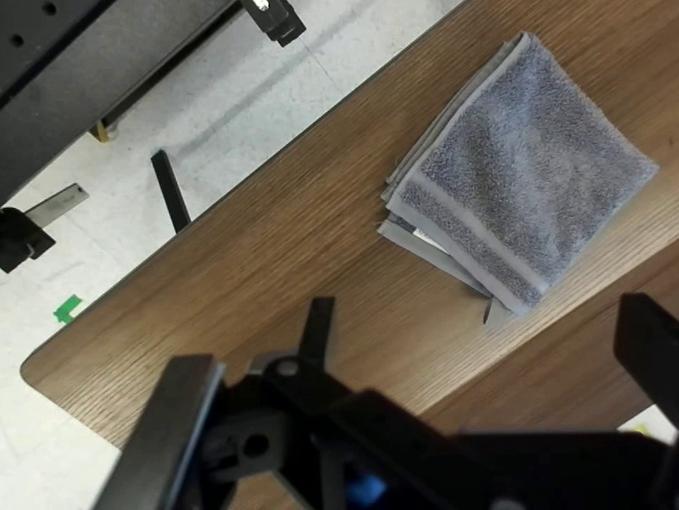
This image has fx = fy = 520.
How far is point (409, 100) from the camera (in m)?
0.413
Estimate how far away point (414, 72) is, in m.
0.405
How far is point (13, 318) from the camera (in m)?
1.226
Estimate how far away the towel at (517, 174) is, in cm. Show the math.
True size ≈ 18.4 cm
Endpoints: (436, 266), (588, 97)
Size in pixels = √((588 − 436)² + (266 − 97)²) = 227 px
Distance = focal length × true size / size in pixels = 520 × 18.4 / 227 = 42.1 cm
